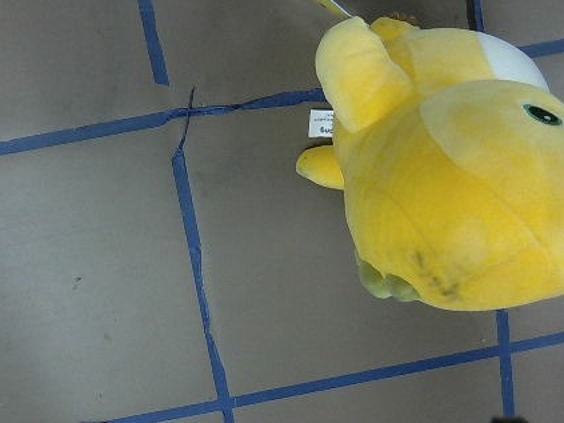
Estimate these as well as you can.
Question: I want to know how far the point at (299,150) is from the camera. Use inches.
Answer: 18.4 inches

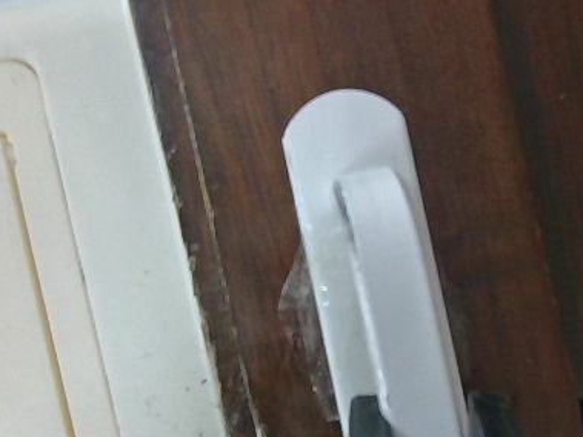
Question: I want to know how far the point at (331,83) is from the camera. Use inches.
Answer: 7.4 inches

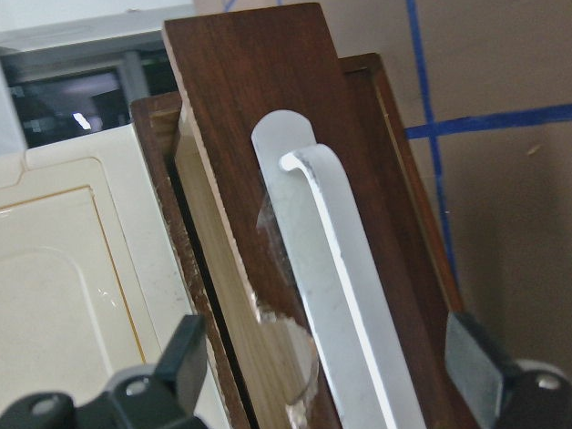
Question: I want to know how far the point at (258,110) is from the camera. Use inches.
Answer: 7.7 inches

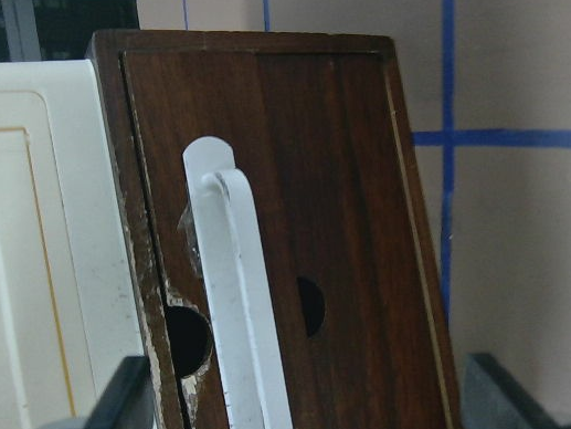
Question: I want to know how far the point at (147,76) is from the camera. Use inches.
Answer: 11.0 inches

